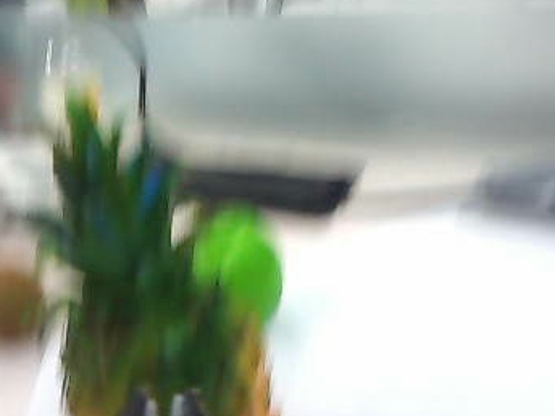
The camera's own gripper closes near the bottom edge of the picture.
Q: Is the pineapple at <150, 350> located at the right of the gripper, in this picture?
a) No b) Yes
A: a)
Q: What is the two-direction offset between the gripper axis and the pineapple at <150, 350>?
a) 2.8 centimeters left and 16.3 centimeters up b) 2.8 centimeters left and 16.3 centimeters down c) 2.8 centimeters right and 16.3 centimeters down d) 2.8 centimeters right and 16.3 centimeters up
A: b)
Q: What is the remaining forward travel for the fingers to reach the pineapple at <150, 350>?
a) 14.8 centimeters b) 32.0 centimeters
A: a)
